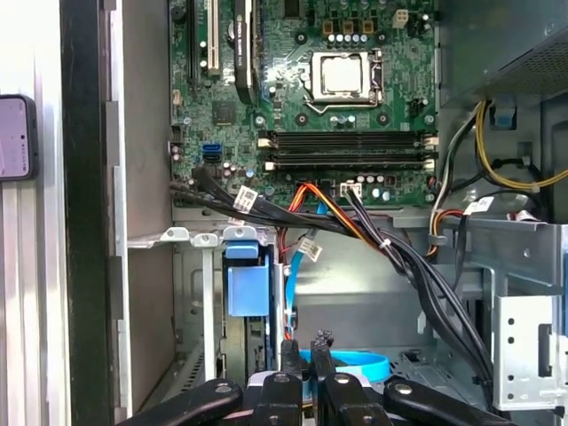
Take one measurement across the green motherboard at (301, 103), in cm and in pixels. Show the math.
Physical span ≈ 24.1 cm
Edges: (172, 103), (435, 103)
Span in pixels = 435 - 172 = 263 px
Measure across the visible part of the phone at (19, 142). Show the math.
Physical span ≈ 7.8 cm
Edges: (19, 95), (19, 179)
Span in pixels = 179 - 95 = 84 px
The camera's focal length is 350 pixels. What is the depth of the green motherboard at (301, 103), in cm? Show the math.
Depth = focal length × physical span / span in pixels = 350 × 24.1 / 263 = 32.1 cm
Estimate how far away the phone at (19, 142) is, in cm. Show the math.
Depth = focal length × physical span / span in pixels = 350 × 7.8 / 84 = 32.5 cm
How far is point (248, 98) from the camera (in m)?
0.28
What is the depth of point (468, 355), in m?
0.22
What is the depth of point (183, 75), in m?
0.32
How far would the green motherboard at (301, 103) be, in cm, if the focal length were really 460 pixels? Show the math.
Depth = focal length × physical span / span in pixels = 460 × 24.1 / 263 = 42.2 cm
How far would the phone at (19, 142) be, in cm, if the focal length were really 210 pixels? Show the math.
Depth = focal length × physical span / span in pixels = 210 × 7.8 / 84 = 19.5 cm
